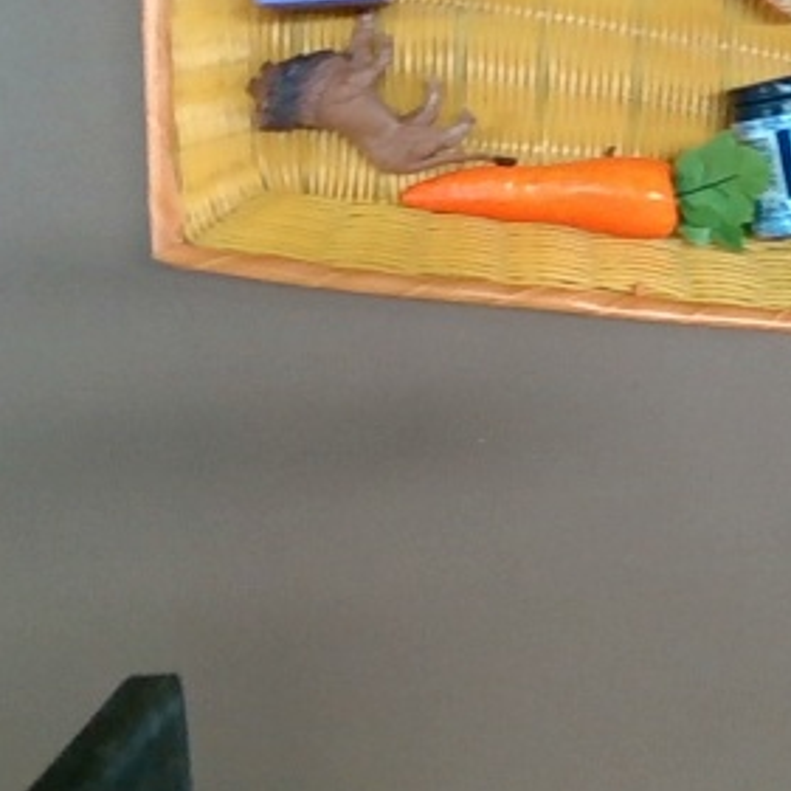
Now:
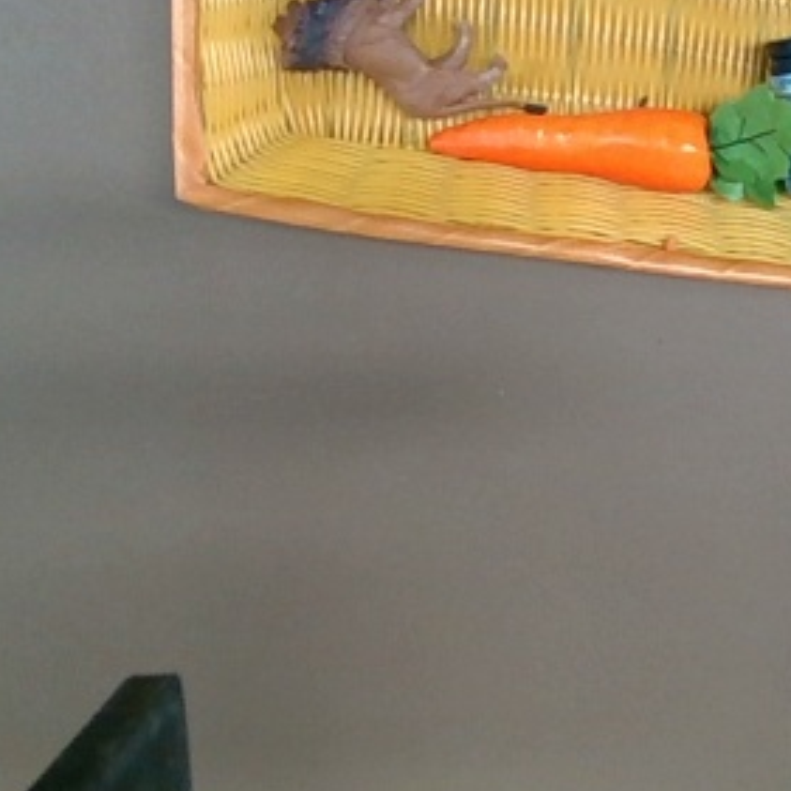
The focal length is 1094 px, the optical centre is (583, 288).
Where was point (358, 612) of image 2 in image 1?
[345, 663]
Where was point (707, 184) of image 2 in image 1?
[675, 230]
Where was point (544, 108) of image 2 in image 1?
[513, 160]
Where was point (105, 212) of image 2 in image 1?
[87, 273]
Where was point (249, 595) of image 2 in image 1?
[235, 648]
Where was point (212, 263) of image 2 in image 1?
[193, 320]
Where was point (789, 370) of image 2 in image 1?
[764, 410]
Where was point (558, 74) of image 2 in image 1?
[527, 127]
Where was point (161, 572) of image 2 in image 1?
[149, 628]
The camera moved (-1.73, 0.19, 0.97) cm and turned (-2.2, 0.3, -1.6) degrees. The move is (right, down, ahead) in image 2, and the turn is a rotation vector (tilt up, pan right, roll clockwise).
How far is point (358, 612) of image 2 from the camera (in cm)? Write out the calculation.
Match in image 1: (345, 663)
Lens distortion: small
Corrected for the turn = (345, 663) rotated by (2.2, -0.3, 1.6) degrees = (332, 610)
Parallax in x = 332 - 358 = -26 px
Pixels from centre = 332 - 583 = -251 px
Depth = (focal length * move right - pixels from centre * move ahead) / parallax = (1094 * (-1.73) - (-251) * 0.97) / (-26) = (-1892.62 - (-243.47)) / (-26) = -1649.15 / (-26) = 63.4 cm
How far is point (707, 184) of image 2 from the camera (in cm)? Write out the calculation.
Match in image 1: (675, 230)
Lens distortion: small
Corrected for the turn = (675, 230) rotated by (2.2, -0.3, 1.6) degrees = (672, 190)
Parallax in x = 672 - 707 = -35 px
Pixels from centre = 672 - 583 = 89 px
Depth = (focal length * move right - pixels from centre * move ahead) / parallax = (1094 * (-1.73) - 89 * 0.97) / (-35) = (-1892.62 - 86.33) / (-35) = -1978.95 / (-35) = 56.5 cm
